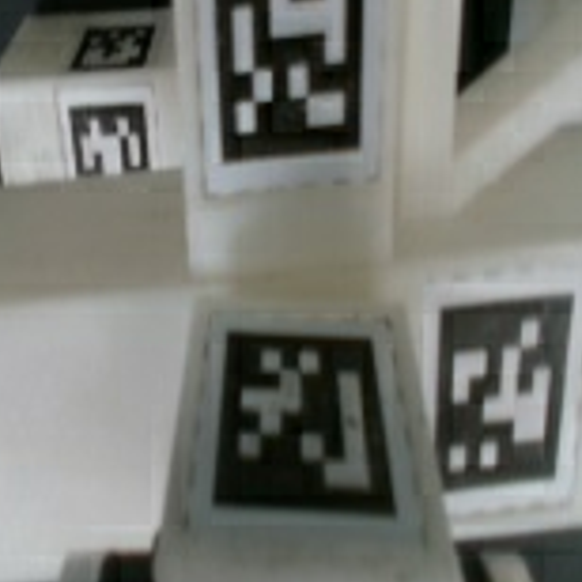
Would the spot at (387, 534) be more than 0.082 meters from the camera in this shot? no
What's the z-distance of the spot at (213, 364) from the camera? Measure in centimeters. 7.3 centimeters or so.
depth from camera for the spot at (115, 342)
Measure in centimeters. 9.0 centimeters from the camera.
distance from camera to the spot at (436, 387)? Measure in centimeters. Depth: 9.7 centimeters.
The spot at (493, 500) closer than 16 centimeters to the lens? yes
